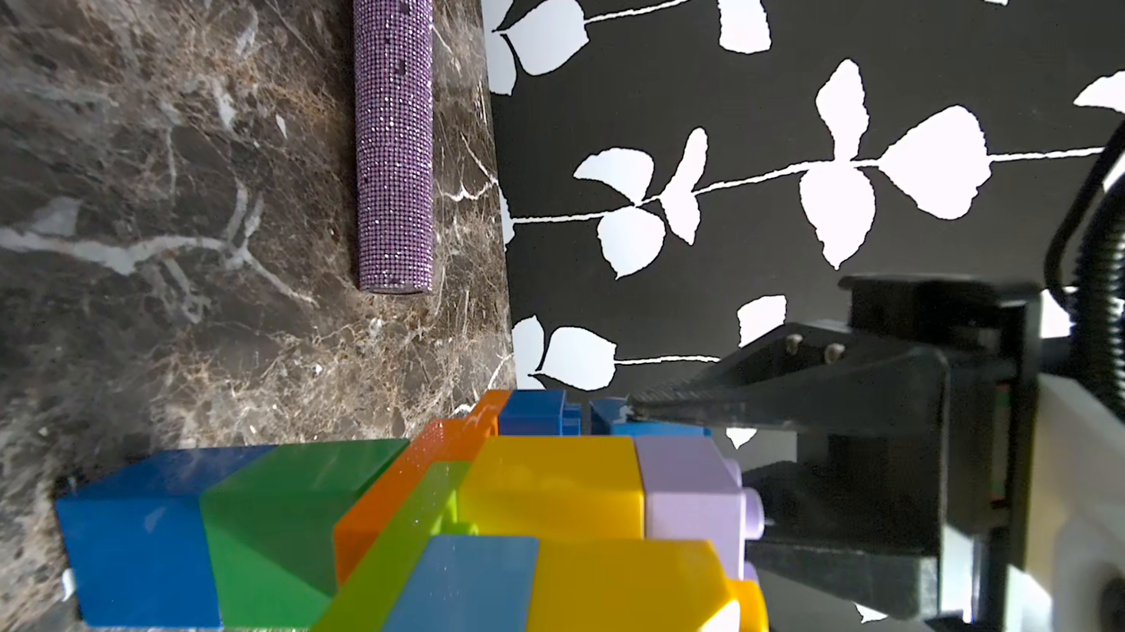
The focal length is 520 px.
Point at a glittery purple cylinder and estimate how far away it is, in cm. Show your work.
Position in the image: (405, 55)
Opposite edges: (356, 97), (432, 95)
Apparent span = √((432 − 356)² + (97 − 95)²) = 76 px
Actual span ≈ 3.7 cm
Depth = focal length × actual span / apparent span = 520 × 3.7 / 76 = 25.3 cm
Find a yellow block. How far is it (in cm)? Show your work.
Position in the image: (544, 486)
Opposite edges: (461, 487), (642, 487)
Apparent span = 642 − 461 = 181 px
Actual span ≈ 3.7 cm
Depth = focal length × actual span / apparent span = 520 × 3.7 / 181 = 10.6 cm
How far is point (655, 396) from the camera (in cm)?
15.8
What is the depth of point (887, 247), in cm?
57.1
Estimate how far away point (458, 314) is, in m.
0.41
